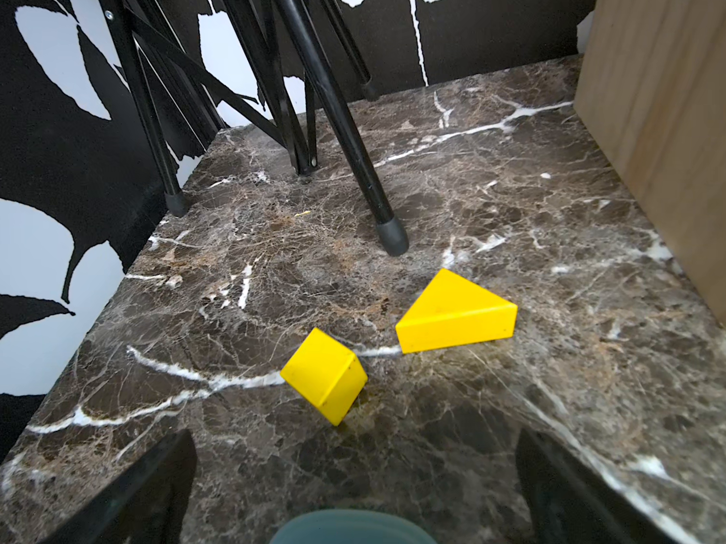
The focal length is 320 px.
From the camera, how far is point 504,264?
0.199 meters

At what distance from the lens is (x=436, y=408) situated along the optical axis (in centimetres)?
16.0

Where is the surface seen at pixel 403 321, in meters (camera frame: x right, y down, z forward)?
(0.020, 0.023, 0.161)

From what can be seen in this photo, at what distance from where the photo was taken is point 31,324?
0.255 metres

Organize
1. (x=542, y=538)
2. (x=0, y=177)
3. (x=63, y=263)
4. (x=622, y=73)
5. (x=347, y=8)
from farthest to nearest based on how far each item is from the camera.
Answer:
1. (x=347, y=8)
2. (x=63, y=263)
3. (x=0, y=177)
4. (x=622, y=73)
5. (x=542, y=538)

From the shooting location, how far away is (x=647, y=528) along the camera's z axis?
64mm

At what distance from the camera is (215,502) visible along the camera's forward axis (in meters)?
0.158

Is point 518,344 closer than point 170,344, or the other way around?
point 518,344

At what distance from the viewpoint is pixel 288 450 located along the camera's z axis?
16.5 centimetres

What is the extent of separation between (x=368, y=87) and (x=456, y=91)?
0.315 ft

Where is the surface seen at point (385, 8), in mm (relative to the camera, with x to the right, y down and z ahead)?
(24, -265, 343)

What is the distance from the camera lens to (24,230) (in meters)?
0.255

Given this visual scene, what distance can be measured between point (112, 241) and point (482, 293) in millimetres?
351

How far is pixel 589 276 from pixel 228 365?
21.6 centimetres

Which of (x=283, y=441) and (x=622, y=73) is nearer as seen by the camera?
(x=283, y=441)

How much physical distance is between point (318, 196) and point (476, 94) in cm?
19.1

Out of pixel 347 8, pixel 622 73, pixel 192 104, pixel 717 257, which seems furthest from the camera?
pixel 192 104

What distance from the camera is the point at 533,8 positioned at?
32.5 centimetres

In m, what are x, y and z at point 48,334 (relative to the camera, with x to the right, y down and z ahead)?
(-0.259, 0.048, 0.265)

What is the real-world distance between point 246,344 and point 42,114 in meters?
0.269

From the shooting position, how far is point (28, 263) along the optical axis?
0.844 feet

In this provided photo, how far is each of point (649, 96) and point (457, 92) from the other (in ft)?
0.627

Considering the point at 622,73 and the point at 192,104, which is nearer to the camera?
the point at 622,73
